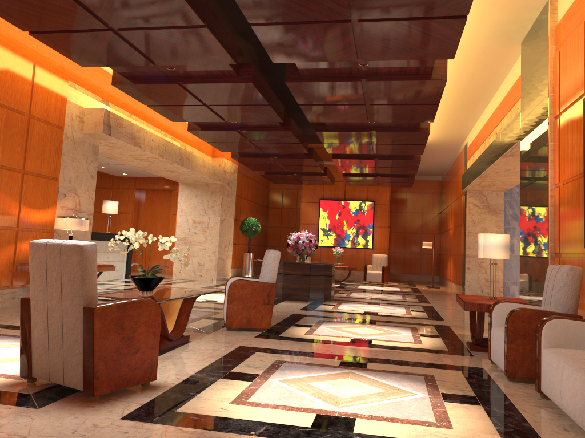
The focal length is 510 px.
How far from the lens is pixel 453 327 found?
7.12 meters

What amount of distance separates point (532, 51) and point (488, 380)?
4717 mm

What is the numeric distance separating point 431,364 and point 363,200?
13809mm

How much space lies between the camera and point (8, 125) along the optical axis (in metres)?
6.77

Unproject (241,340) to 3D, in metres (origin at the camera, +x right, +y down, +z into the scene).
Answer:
(-0.53, 1.49, 5.34)

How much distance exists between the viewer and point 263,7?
4.86 m

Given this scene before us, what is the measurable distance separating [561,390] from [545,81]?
428cm

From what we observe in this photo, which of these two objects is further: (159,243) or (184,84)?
(184,84)

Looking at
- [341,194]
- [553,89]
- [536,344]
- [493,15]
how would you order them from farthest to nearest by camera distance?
[341,194] > [493,15] > [553,89] > [536,344]

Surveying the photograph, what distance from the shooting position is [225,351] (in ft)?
15.6

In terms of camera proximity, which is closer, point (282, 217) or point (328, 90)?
point (328, 90)

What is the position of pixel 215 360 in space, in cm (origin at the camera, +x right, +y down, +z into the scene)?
(-66, 138, 432)

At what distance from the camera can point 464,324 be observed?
297 inches

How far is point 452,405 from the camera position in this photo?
3.36 metres

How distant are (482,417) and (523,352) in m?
1.17

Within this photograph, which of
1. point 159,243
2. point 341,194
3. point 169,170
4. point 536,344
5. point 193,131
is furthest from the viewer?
point 341,194

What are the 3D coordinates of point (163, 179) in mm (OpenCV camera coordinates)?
(-4134, -622, 16171)

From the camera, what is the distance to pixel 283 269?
32.9 feet

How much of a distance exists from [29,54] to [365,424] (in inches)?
268

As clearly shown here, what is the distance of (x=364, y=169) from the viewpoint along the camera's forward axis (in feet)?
46.0

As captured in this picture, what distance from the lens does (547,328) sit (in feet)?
12.0

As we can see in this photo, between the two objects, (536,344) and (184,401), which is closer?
(184,401)

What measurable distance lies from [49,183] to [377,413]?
6.33 meters
